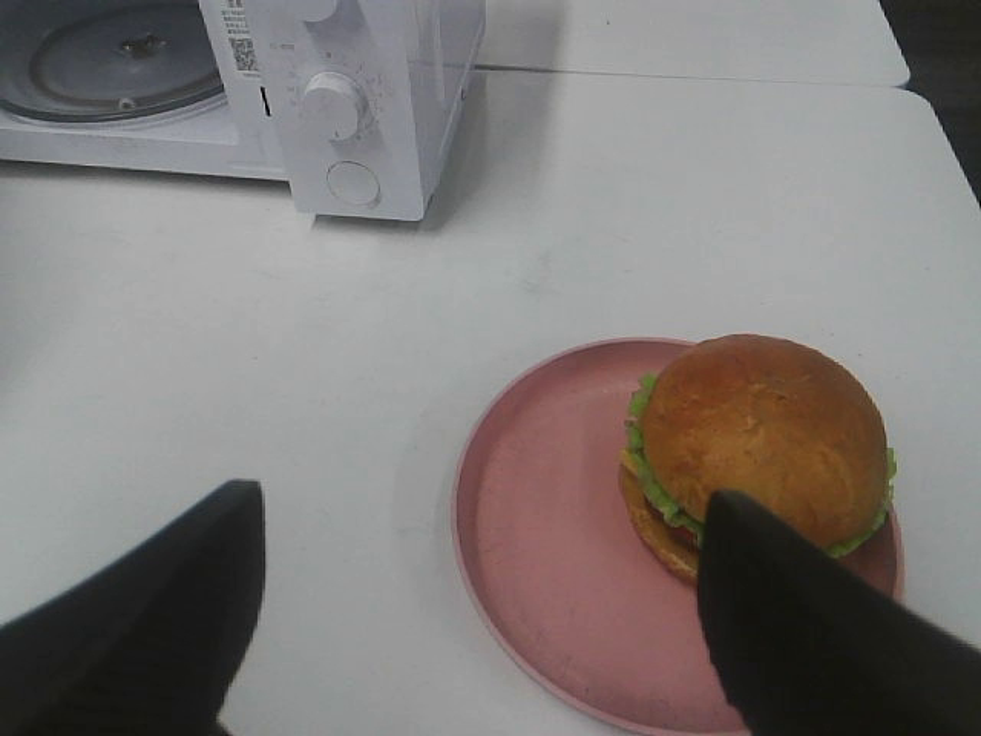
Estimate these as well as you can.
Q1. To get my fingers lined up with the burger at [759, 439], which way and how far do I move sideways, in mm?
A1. Looks like 111 millimetres to the right.

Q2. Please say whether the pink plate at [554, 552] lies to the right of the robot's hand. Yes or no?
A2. yes

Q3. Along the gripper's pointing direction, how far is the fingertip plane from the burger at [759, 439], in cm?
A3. About 16.9 centimetres, forward only.

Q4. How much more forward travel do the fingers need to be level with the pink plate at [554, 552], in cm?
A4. I'd say 21.3 centimetres.

